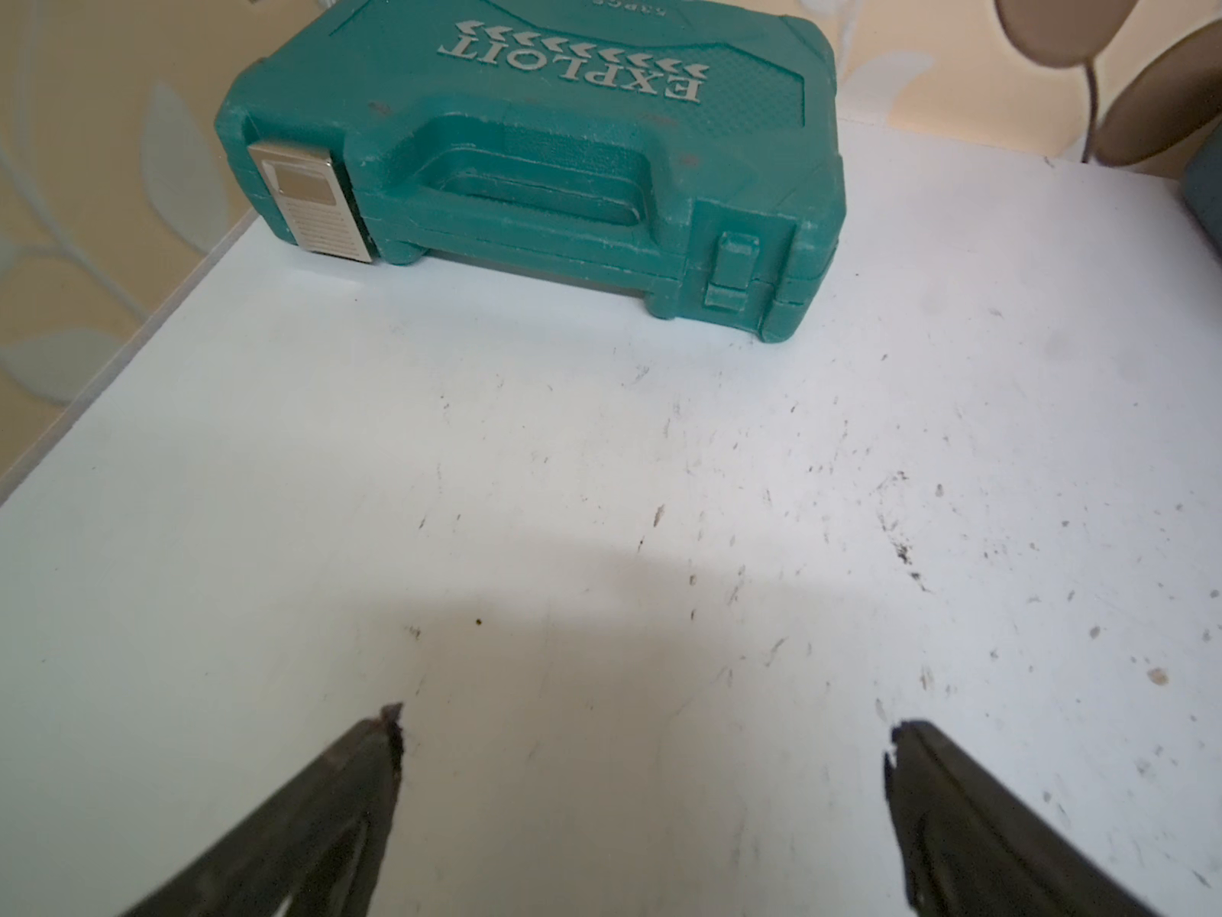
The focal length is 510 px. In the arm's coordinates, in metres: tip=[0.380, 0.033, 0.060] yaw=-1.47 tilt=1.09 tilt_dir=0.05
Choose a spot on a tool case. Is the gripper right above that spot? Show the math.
Tool case: at (531, 183)
Spot straight below the gripper: (626, 776)
Gap right in the image ≈ -0.048 m
Gap up in the image ≈ 0.202 m
Image right, in the arm's axes = (cos(yaw), sin(yaw)) = (cos(-1.47), sin(-1.47)) = (0.101, -0.995)
Image up, in the arm's axes = (-sin(yaw), cos(yaw)) = (0.995, 0.101)
Move = gap right * image right + gap up * image up = -0.048 * (0.101, -0.995) + 0.202 * (0.995, 0.101) = (0.196, 0.068) m
New position = tip + move = (0.380, 0.033) + (0.196, 0.068) = (0.576, 0.101) m
Distance to move = sqrt(0.196^2 + 0.068^2) = 0.207 m
Lined up (within 0.02 m)? 0.207 >= 0.02, so no
